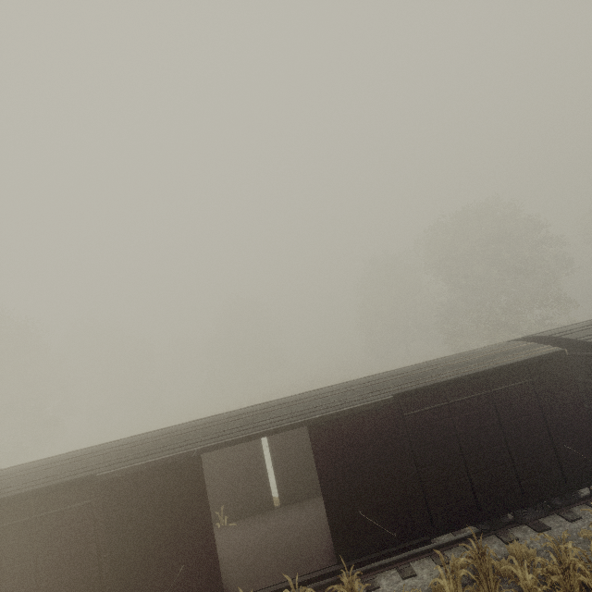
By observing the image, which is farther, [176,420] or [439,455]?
[176,420]

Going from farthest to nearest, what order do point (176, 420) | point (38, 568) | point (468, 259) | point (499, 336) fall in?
point (176, 420)
point (468, 259)
point (499, 336)
point (38, 568)

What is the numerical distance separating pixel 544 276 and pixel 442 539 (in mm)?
32515

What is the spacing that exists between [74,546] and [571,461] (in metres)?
12.9

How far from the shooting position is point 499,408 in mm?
8289

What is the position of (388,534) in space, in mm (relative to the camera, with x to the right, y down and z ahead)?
(2325, 6016, 7477)

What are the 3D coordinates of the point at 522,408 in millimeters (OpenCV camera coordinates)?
(6381, 3171, 8352)

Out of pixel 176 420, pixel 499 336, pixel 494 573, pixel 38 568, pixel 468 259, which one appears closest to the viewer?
pixel 38 568

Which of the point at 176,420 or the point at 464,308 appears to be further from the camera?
the point at 176,420

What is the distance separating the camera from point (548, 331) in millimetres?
11016

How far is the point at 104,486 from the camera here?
23.3 feet

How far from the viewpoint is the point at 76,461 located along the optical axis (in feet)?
26.2

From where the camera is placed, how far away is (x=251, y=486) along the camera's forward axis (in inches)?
412

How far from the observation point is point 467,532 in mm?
8711

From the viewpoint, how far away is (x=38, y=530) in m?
6.86

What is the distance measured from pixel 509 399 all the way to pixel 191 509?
8.94 m

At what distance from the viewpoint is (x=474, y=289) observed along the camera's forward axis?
105 ft

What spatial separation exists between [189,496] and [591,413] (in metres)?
12.2

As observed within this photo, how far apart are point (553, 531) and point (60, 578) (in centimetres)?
1272
